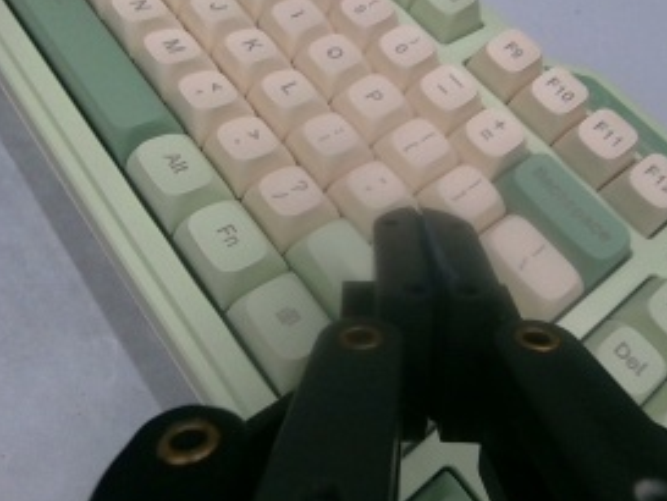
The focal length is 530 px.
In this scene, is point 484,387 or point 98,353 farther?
point 98,353

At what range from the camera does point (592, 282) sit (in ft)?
0.424

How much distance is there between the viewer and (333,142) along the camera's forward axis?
0.137 meters

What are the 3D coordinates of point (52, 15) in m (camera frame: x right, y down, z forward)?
(-0.076, -0.064, 0.149)

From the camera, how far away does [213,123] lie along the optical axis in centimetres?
13.7

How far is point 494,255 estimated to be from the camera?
127 millimetres

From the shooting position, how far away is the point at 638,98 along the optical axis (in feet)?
0.703

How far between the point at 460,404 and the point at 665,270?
9.0 cm

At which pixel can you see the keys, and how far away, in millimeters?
(262, 69), 148 millimeters

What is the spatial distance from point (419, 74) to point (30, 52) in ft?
0.352

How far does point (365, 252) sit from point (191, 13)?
0.091 meters

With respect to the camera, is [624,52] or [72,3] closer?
[72,3]

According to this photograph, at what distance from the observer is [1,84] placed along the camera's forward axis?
0.157m

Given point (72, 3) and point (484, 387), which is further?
point (72, 3)

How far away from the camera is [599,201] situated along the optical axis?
14.0 centimetres

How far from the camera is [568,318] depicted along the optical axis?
12.5 centimetres

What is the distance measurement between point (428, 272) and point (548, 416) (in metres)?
0.032

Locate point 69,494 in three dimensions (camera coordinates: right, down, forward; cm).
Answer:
(-5.6, 5.2, 11.8)
